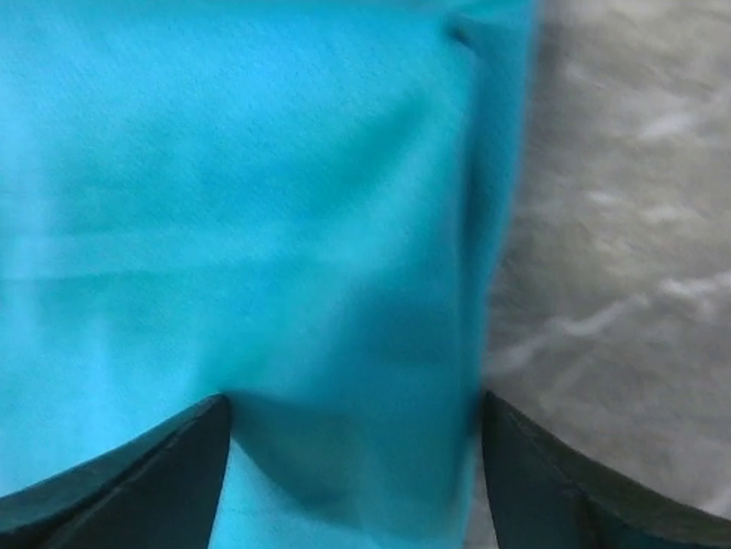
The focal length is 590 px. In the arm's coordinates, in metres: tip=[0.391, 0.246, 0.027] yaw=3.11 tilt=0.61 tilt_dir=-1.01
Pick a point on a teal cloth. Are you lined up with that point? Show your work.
Teal cloth: pixel (168, 195)
Where the gripper would land, going straight down: (352, 410)
Gap right in the image ≈ -0.038 m
Gap up in the image ≈ 0.054 m
Image right, in the arm's axes = (cos(yaw), sin(yaw)) = (cos(3.11), sin(3.11)) = (-1.000, 0.032)
Image up, in the arm's axes = (-sin(yaw), cos(yaw)) = (-0.032, -1.000)
Move = gap right · image right + gap up · image up = -0.038 · (-1.000, 0.032) + 0.054 · (-0.032, -1.000) = (0.036, -0.055) m
Goal = tip + move = (0.391, 0.246) + (0.036, -0.055) = (0.427, 0.191) m
Distance to move = √(0.036² + (-0.055)²) = 0.066 m
Lined up (within 0.02 m)? 0.066 ≥ 0.02, so no
